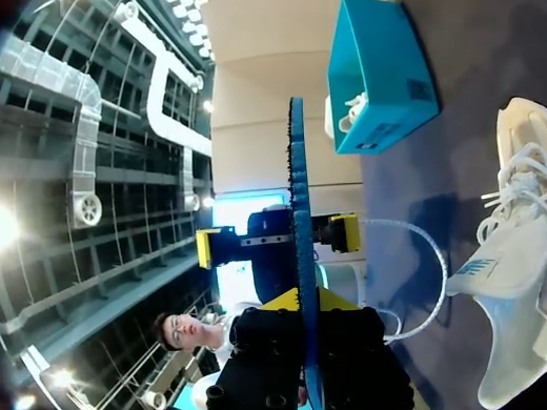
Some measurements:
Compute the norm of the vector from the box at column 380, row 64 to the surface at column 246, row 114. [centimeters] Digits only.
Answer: 188.3
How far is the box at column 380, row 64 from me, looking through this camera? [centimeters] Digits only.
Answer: 28.8
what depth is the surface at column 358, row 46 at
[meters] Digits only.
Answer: 0.292
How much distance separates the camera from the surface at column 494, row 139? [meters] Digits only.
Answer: 0.163
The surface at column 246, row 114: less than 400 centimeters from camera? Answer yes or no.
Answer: yes
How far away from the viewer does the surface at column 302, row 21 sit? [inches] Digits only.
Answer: 61.1
